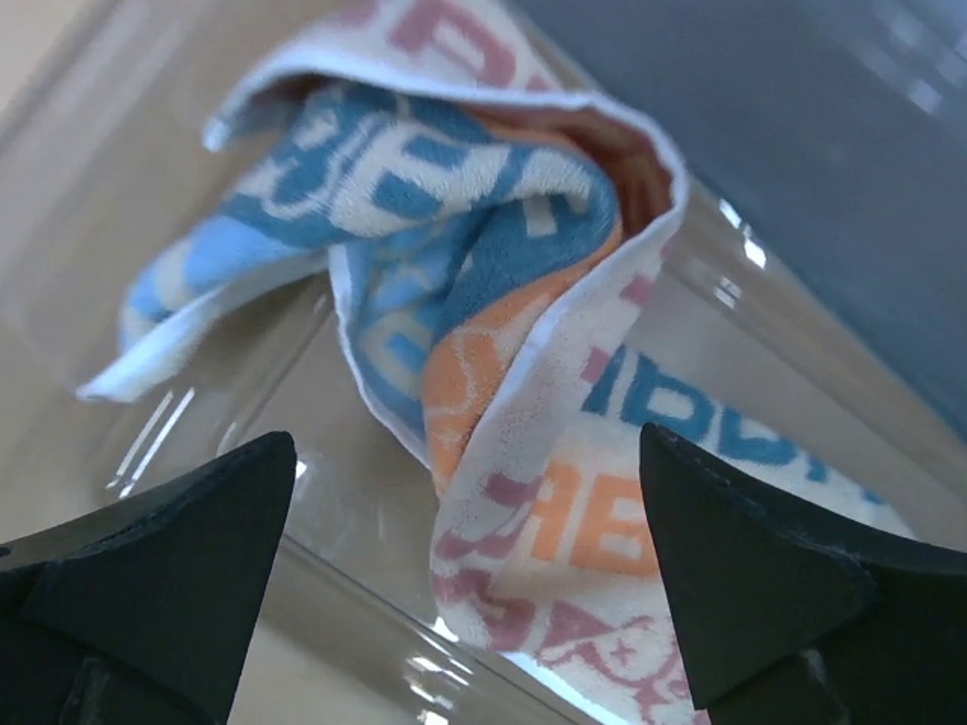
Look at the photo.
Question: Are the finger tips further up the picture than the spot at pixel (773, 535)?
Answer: yes

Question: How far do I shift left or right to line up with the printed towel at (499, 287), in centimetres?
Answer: 1cm to the right

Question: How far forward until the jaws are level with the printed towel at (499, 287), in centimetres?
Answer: 6cm

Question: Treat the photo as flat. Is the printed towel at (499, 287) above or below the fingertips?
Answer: above

